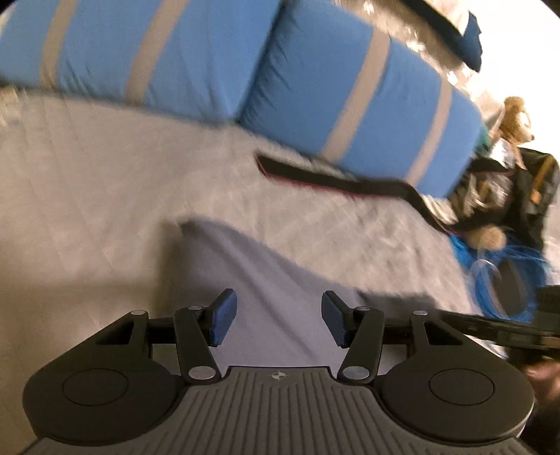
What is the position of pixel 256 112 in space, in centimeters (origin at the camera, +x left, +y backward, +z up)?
(4.2, -44.3, 22.9)

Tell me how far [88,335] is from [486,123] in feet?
3.449

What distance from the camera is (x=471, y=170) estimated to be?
21.79 inches

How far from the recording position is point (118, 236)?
9.40 inches

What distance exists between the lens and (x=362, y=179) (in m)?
0.520

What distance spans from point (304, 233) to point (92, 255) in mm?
280

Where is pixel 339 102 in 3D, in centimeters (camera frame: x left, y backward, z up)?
(-11.3, -43.5, 25.2)

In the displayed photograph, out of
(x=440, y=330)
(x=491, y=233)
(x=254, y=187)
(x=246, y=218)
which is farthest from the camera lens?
(x=491, y=233)

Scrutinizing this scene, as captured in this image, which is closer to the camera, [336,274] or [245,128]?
[336,274]

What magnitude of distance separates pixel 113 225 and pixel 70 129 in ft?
0.746

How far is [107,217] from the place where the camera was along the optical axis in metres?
0.245

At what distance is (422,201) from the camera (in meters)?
0.548

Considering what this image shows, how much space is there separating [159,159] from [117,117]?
14.2 centimetres

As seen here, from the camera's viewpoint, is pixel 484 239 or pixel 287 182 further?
pixel 484 239

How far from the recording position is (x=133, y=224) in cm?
25.5

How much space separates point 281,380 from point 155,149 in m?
0.378

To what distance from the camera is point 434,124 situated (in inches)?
18.95

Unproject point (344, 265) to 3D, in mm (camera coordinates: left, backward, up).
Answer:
(-96, -371, -43)

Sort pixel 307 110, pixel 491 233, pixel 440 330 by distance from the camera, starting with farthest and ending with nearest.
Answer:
1. pixel 491 233
2. pixel 307 110
3. pixel 440 330

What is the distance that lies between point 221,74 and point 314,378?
17.97 inches

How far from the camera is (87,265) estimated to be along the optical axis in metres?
0.203

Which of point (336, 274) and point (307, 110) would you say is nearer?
point (336, 274)

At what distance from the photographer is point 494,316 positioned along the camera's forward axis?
447 mm
